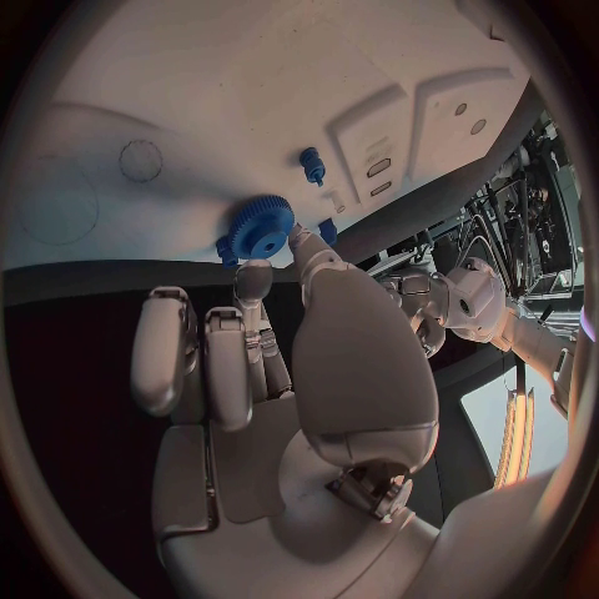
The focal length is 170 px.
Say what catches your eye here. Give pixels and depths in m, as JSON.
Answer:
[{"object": "gear", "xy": [260, 227], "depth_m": 0.129}]

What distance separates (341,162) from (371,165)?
0.085ft

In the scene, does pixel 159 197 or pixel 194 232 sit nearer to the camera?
pixel 159 197

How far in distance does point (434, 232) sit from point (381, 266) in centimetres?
56.5

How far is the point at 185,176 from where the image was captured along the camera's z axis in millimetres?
75

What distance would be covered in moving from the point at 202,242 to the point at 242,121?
0.102m

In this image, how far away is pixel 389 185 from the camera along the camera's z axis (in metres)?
0.146

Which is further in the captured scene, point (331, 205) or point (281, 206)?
point (331, 205)

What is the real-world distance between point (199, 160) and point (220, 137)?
0.052ft

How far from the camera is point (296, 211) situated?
0.523 ft

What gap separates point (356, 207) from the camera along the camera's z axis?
7.53 inches

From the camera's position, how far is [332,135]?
88 millimetres

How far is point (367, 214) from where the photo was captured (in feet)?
0.714

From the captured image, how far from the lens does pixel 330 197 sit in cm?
15.7

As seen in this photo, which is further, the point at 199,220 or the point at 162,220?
the point at 199,220

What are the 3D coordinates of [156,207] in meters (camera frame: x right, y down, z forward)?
(-0.089, -0.047, 0.081)

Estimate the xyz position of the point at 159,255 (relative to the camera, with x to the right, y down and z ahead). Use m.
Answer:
(-0.124, -0.032, 0.122)

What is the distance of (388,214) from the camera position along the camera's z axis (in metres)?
0.246
